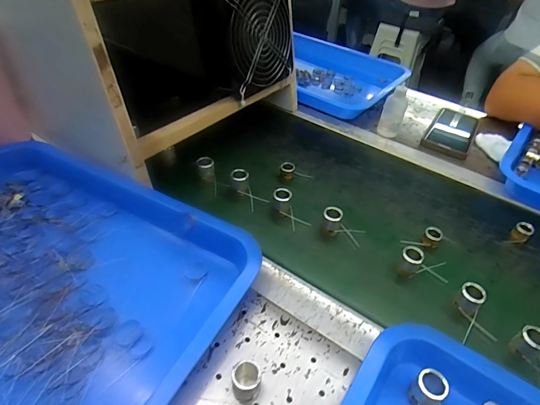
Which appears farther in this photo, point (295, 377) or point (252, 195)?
point (252, 195)

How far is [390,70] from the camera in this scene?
2.543ft

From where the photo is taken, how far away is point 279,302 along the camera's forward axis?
35.6 cm

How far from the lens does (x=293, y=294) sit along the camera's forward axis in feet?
1.192

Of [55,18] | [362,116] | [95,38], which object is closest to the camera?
[95,38]

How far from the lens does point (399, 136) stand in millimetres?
600

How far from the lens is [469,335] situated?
0.340 m

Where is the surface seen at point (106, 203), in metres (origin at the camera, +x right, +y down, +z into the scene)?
(-0.195, 0.001, 0.430)

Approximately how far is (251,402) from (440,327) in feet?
0.655

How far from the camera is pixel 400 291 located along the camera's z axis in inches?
15.12

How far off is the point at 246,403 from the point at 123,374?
0.345 feet

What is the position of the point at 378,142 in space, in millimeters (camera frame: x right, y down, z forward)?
(182, -101, 586)

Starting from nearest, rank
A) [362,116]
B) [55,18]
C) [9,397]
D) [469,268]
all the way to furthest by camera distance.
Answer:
[9,397], [469,268], [55,18], [362,116]

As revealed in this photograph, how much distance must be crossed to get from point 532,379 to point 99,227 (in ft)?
1.513

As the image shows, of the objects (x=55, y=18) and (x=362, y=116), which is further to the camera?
(x=362, y=116)

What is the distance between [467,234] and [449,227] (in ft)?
0.076

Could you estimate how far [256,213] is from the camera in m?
0.454

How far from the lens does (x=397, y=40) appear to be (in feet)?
5.972

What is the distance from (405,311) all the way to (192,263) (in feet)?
0.746

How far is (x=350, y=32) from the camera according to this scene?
7.041ft

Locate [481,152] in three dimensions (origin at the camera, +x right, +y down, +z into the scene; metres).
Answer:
(0.355, -0.083, 0.580)

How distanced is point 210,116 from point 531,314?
448mm

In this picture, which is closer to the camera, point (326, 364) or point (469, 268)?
point (326, 364)
